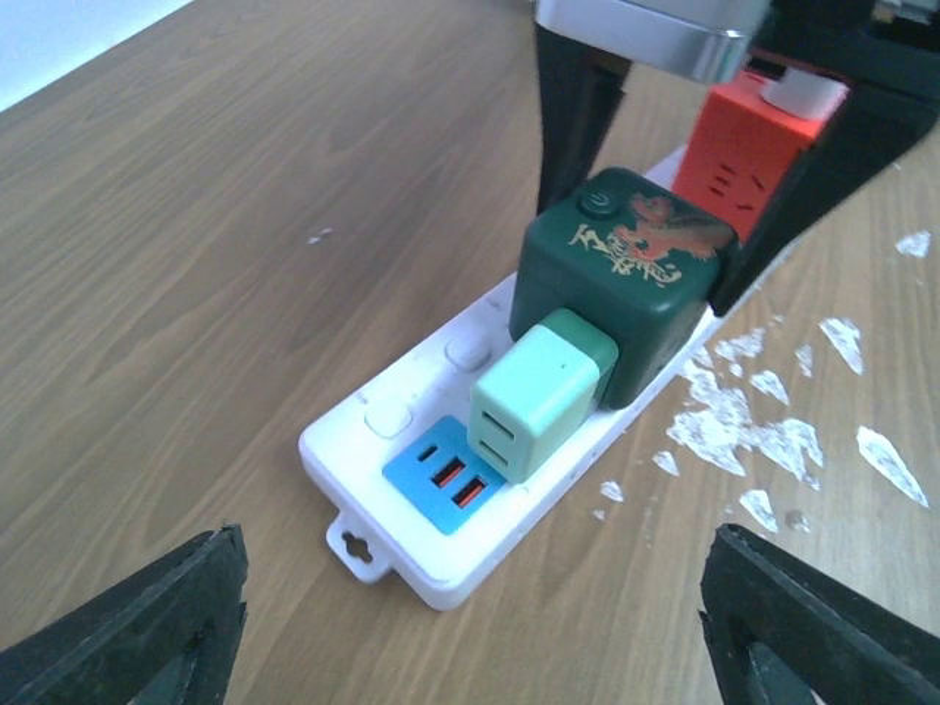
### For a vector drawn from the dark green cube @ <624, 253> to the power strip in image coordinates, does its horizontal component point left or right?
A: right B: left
B

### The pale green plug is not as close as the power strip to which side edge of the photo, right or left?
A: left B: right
A

